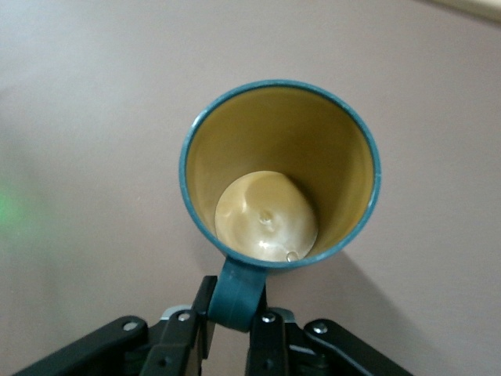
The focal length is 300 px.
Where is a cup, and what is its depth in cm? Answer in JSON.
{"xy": [279, 162], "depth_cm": 18.2}
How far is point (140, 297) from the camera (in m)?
0.25
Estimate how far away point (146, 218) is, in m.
0.29
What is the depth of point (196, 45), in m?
0.40
